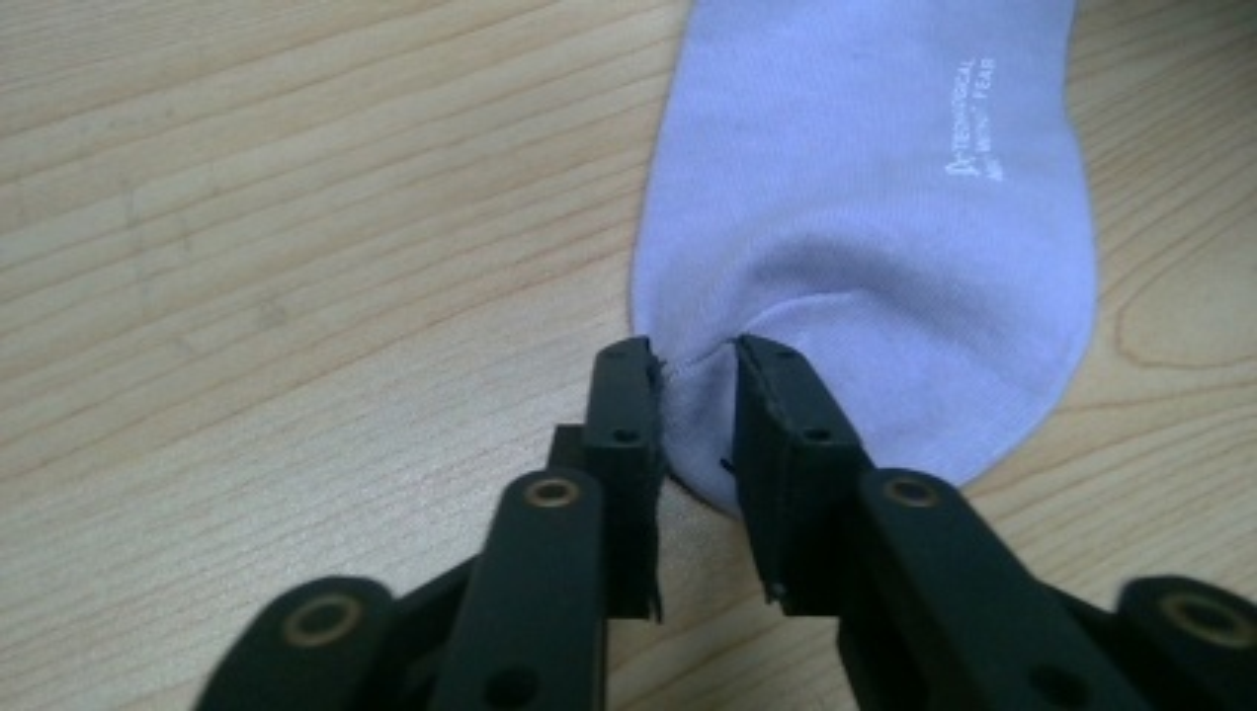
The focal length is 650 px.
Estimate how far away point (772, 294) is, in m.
0.10
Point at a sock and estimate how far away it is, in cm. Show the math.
Pixel: (867, 217)
Opposite edges: (635, 256), (1092, 256)
Size in the image = 1092 − 635 = 457 px
Physical size ≈ 7.6 cm
Distance = focal length × physical size ÷ size in the image = 650 × 7.6 ÷ 457 = 10.8 cm
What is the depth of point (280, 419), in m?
0.11
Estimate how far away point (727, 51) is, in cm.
13.3
